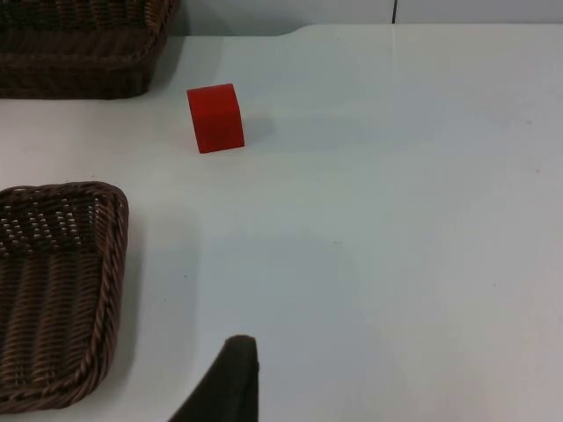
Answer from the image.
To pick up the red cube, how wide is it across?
47 mm wide.
